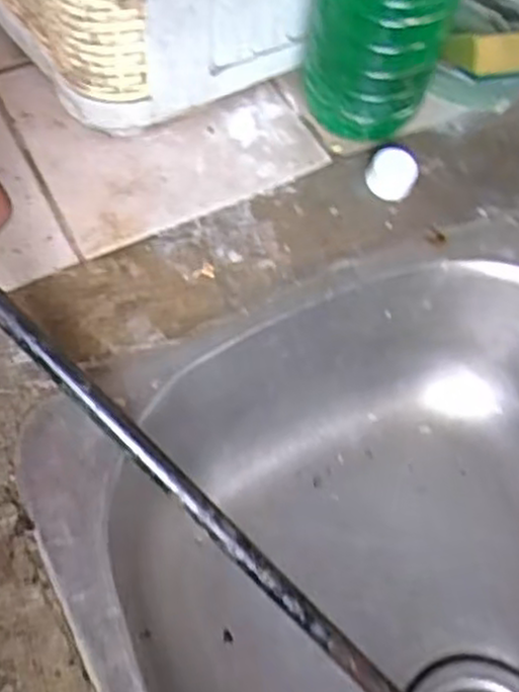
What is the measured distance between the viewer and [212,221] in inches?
20.31

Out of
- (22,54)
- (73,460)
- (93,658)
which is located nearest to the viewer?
(93,658)

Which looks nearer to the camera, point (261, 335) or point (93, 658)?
point (93, 658)

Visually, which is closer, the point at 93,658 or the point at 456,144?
the point at 93,658

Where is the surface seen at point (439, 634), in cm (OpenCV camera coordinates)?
(12.4, 20.0, 57.9)

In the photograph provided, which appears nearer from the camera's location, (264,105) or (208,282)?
(208,282)

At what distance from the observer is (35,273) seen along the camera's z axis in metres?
0.483

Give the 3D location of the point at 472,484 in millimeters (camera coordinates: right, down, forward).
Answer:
(162, 103, 620)

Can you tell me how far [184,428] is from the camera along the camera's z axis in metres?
0.522

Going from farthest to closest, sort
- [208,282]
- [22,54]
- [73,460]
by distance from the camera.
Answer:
[22,54], [208,282], [73,460]

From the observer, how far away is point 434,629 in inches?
22.83

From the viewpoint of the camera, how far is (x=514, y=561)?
1.977ft

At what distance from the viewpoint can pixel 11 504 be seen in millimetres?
427

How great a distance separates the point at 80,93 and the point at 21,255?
0.400 ft

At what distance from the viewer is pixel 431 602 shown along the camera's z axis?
589 millimetres

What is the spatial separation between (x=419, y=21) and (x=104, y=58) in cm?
20.1

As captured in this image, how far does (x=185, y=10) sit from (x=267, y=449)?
32.0cm

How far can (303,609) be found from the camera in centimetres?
47.4

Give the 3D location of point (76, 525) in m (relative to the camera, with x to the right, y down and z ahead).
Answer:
(-0.102, 0.098, 0.428)

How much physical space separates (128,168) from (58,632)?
0.981 feet

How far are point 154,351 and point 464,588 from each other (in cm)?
29.7

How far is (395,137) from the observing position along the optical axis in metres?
0.566

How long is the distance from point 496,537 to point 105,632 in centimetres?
32.6
